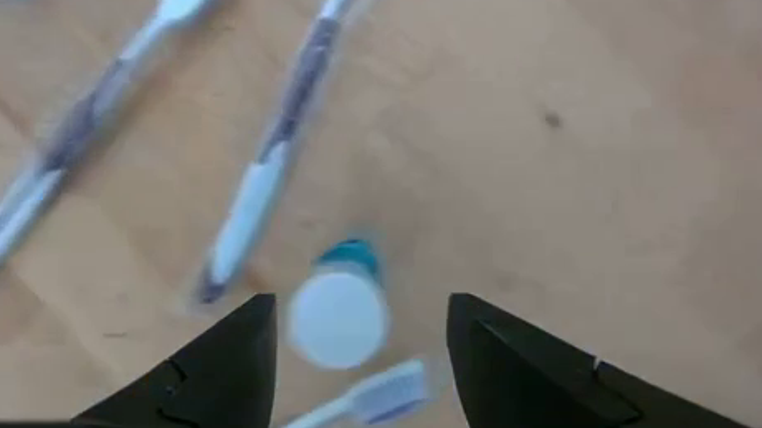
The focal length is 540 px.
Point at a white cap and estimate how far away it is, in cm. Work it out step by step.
Location: (338, 308)
Opposite edges: (288, 320), (387, 320)
Size in the image = 387 - 288 = 99 px
True size ≈ 2.5 cm
Distance = focal length * true size / size in the image = 540 * 2.5 / 99 = 13.6 cm
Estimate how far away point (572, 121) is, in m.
0.207
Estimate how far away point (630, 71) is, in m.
0.204
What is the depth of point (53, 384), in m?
0.230
